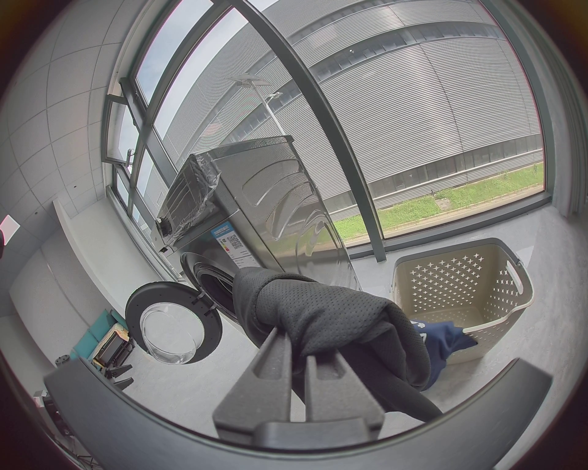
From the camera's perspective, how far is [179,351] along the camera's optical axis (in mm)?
524

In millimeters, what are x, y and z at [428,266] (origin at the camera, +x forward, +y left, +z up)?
(415, -432, -104)

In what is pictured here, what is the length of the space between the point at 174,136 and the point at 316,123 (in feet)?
4.525

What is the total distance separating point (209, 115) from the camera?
3.068 feet

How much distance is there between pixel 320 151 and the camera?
2.702 ft

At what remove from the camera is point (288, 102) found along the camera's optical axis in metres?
0.730

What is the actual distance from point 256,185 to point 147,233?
380.7 centimetres

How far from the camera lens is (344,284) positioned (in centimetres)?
55.9

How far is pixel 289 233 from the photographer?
1.199 ft

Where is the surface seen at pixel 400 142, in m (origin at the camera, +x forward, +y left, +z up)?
(0.662, -0.552, 0.483)

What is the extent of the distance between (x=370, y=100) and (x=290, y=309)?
0.971 m

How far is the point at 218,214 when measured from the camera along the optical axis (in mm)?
250

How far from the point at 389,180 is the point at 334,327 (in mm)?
965

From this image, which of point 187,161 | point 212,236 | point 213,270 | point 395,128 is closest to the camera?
point 187,161

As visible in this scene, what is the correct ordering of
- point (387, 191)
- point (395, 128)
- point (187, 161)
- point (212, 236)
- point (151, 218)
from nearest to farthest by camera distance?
point (187, 161)
point (212, 236)
point (395, 128)
point (387, 191)
point (151, 218)

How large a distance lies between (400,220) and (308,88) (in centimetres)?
89.0

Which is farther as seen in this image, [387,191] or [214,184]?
[387,191]

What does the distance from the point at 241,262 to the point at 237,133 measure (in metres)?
1.032

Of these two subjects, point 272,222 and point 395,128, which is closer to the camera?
point 272,222

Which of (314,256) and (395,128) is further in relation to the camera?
(395,128)

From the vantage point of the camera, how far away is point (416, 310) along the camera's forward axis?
0.526 meters

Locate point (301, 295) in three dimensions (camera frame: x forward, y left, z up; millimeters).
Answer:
(85, -4, -33)

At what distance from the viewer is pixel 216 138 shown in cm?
102.6
